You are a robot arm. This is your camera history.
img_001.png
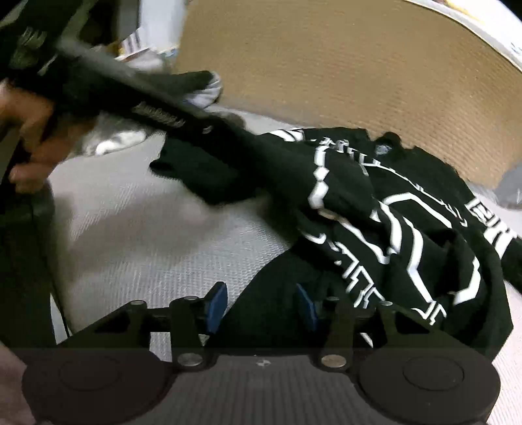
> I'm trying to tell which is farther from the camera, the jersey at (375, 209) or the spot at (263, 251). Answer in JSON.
{"value": "spot at (263, 251)"}
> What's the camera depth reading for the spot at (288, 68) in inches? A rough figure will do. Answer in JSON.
{"value_in": 20}
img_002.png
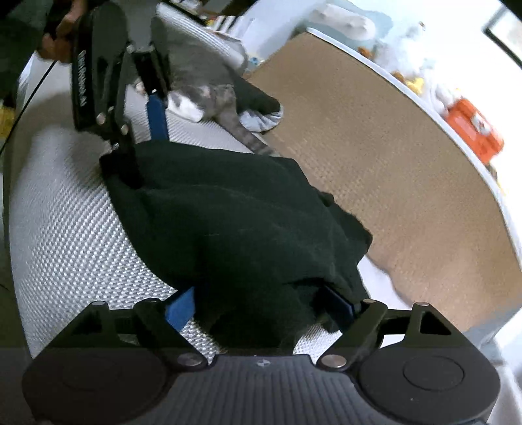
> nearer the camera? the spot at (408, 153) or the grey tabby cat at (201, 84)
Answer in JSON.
{"value": "grey tabby cat at (201, 84)"}
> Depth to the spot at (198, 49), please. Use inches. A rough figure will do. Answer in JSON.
{"value_in": 15}
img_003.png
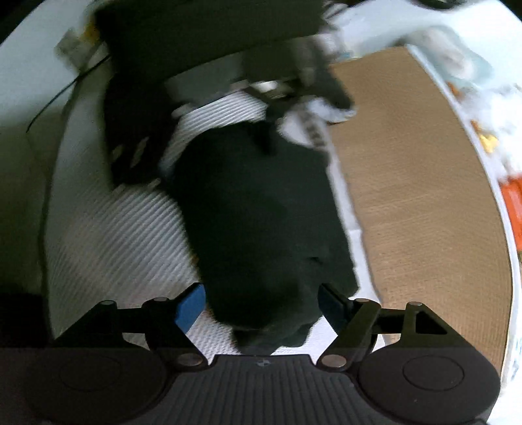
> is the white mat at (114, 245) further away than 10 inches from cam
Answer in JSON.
{"value": false}
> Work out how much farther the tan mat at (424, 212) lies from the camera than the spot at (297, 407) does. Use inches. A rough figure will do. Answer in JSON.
{"value_in": 19}
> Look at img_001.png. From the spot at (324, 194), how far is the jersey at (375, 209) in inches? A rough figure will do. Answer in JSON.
{"value_in": 2}
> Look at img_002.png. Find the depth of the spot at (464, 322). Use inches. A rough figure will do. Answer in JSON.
{"value_in": 18}
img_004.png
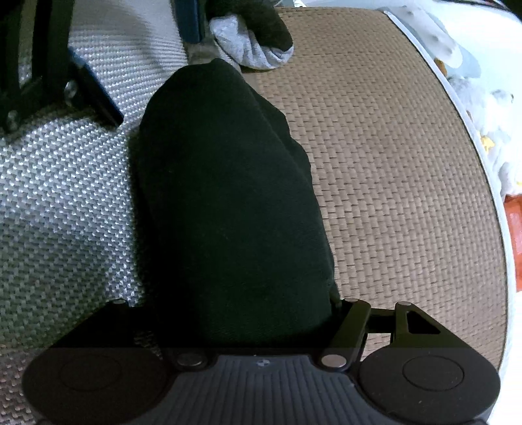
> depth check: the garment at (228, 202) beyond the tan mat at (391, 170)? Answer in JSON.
{"value": false}
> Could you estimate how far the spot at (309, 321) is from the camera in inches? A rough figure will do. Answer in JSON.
{"value_in": 3}
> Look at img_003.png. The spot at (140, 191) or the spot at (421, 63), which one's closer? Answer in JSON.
{"value": "spot at (140, 191)"}
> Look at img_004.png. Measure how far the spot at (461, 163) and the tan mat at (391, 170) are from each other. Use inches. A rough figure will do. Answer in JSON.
{"value_in": 6}
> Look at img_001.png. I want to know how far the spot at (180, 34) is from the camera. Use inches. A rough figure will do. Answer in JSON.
{"value_in": 23}
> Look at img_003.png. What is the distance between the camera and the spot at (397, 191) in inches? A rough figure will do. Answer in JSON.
{"value_in": 22}
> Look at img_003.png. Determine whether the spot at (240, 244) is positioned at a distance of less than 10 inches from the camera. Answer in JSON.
{"value": true}
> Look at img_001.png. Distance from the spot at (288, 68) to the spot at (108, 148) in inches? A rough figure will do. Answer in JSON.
{"value_in": 18}
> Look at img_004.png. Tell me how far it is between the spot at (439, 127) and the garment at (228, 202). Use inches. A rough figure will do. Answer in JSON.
{"value_in": 17}
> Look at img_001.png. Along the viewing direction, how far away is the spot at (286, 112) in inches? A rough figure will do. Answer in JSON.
{"value_in": 22}
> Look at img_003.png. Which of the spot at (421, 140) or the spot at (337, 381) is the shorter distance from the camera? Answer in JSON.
{"value": "spot at (337, 381)"}
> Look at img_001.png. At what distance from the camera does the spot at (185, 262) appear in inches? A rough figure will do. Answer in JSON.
{"value_in": 9}
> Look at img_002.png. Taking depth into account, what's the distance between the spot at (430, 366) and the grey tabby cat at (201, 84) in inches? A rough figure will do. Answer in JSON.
{"value_in": 19}
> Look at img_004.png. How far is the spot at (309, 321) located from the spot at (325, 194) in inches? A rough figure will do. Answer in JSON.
{"value_in": 11}
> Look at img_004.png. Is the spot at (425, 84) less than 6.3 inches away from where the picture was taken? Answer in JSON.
{"value": false}
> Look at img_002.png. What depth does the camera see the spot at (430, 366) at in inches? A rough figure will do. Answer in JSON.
{"value_in": 2}
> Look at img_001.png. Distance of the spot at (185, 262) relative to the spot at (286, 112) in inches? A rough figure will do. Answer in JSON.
{"value_in": 19}
